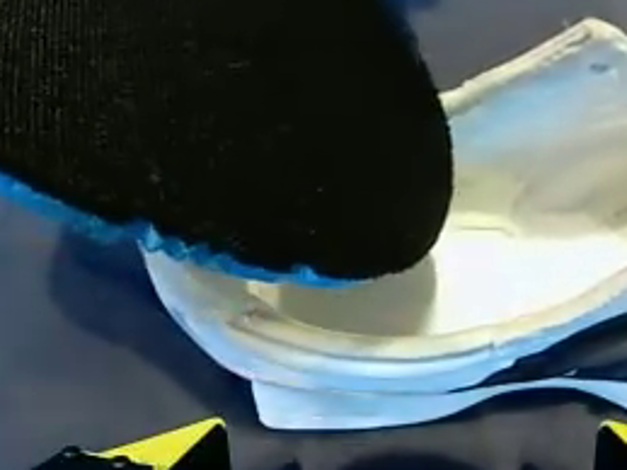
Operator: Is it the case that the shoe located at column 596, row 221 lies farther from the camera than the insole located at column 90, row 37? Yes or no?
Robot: yes
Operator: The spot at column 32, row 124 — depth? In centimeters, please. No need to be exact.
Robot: around 5 cm
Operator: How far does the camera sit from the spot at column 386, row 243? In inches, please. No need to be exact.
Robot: around 3 in
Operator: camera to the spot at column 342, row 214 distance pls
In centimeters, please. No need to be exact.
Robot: around 8 cm
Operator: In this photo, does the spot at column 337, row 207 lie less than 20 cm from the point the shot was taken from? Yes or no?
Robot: yes
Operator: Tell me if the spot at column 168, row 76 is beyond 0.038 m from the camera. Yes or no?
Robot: yes
